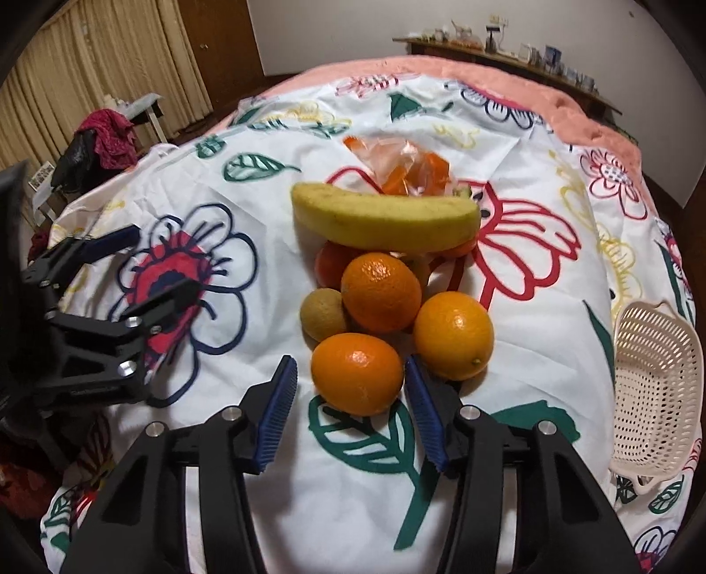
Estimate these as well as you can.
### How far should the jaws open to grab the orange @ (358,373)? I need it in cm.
4.2 centimetres

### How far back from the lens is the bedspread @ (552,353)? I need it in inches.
4.3 inches

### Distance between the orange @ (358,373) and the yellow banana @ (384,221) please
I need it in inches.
2.7 inches

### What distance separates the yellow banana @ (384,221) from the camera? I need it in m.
0.122 metres

